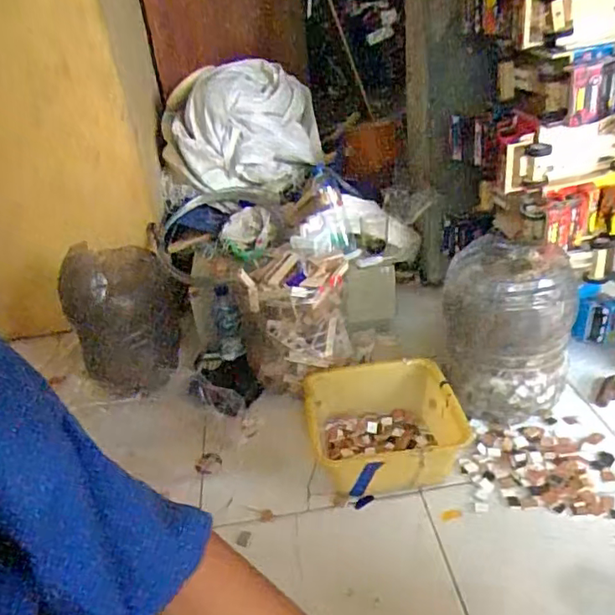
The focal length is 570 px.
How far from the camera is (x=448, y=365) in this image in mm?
1120

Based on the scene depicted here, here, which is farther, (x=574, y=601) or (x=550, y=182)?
(x=550, y=182)

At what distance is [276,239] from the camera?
1.423 metres

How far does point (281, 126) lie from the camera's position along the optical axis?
1486mm

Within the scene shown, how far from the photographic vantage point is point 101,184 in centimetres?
142.8

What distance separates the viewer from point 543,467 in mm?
1021

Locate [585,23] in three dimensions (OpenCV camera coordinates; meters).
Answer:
(0.535, -0.546, 1.097)

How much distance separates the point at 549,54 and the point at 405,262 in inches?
26.68

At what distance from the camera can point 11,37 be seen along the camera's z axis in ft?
4.201

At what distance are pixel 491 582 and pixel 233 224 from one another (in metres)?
1.014

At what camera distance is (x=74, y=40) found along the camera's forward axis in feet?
4.322

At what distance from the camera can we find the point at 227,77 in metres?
1.511

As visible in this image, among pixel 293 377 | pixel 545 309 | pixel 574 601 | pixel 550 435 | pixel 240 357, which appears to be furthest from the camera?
pixel 240 357

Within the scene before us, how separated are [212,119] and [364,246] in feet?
1.723

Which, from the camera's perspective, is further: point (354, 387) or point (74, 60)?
point (74, 60)

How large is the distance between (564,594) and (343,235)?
854 mm

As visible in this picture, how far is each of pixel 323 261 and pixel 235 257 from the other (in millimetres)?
331

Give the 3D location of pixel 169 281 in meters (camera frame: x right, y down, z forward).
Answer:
(-0.344, -0.066, 1.422)

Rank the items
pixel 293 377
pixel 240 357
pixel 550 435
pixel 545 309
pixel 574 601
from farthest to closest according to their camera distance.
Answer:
pixel 240 357 → pixel 293 377 → pixel 550 435 → pixel 545 309 → pixel 574 601

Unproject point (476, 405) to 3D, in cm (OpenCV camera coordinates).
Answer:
(33.2, 19.4, 112.0)

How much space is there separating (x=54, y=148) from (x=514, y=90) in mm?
1054

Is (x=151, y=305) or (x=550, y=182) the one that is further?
(x=151, y=305)

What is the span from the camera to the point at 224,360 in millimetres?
1385
